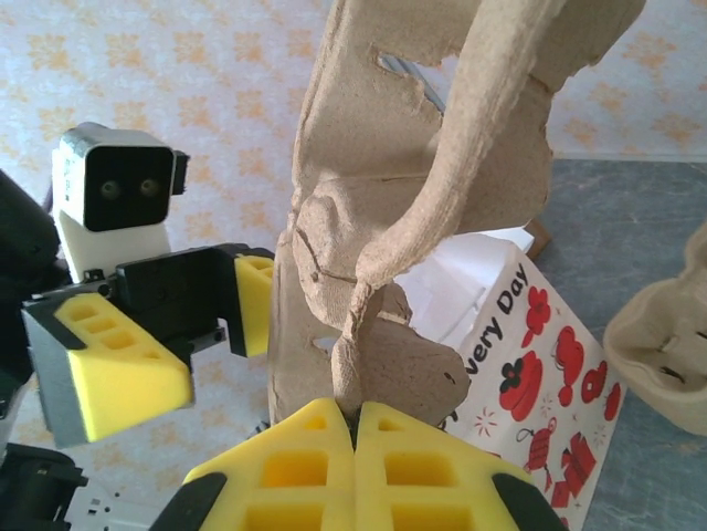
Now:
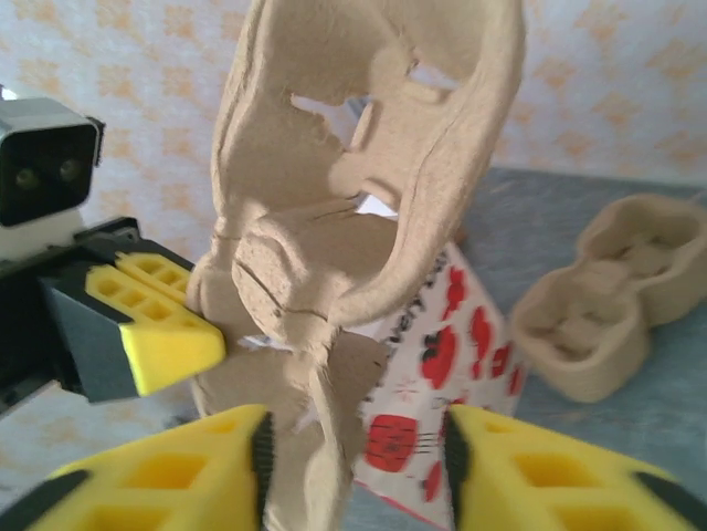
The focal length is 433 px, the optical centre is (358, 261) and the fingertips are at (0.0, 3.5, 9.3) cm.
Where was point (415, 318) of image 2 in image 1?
[493, 346]
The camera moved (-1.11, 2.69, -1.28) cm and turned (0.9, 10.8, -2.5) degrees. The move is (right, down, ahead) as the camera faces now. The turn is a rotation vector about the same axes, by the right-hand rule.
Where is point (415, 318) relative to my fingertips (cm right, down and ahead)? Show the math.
In image 1: (493, 346)
Lens distortion: small
Without the rotation = (493, 346) rotated by (-0.9, -10.8, 2.5) degrees = (404, 354)
Shift in y = 354 − 318 = 36 px
Pixels from centre = 354 − 261 = 93 px
Depth = (focal length × move down − pixels from centre × move ahead) ÷ shift = (433 × 2.69 − 93 × (-1.28)) ÷ 36 = (1164.77 − (-119.04)) ÷ 36 = 1283.81 ÷ 36 = 35.7 cm
Right of the camera = (x − centre x) × depth ÷ focal length = (415 − 358) × 35.7 ÷ 433 = 4.7 cm
Down from the camera = (y − centre y) × depth ÷ focal length = (318 − 261) × 35.7 ÷ 433 = 4.7 cm
Offset = (right, down, depth) − fingertips = (4.7, 4.7, 35.7) − (0.0, 3.5, 9.3) = (4.7, 1.2, 26.4) cm
Between the fingers? no
